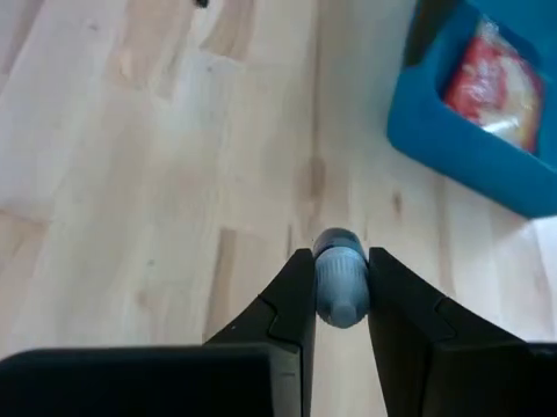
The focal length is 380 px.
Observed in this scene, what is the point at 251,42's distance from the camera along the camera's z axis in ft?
0.943

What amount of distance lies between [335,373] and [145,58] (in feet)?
0.773

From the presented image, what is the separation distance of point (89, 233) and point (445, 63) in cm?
33.3

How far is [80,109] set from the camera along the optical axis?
0.762ft

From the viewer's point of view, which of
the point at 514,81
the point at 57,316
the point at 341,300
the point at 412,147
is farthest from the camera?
the point at 514,81

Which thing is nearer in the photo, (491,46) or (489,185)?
(489,185)

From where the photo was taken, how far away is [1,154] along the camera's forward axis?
21.2cm

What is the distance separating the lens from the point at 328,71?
30.2cm

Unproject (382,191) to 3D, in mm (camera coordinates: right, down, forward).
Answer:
(79, -13, 279)

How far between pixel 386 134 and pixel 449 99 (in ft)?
0.235

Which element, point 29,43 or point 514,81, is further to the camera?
point 514,81

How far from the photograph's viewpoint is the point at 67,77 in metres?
0.237

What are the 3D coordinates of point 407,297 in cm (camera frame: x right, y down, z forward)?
(2.6, 1.8, 7.3)

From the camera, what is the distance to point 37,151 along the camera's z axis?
218 millimetres

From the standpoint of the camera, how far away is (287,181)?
0.846 ft

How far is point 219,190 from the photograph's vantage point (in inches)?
9.51

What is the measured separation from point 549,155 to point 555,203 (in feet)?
0.281

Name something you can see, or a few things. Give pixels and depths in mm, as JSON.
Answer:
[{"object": "small blue-grey cylinder", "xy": [341, 276], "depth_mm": 91}]
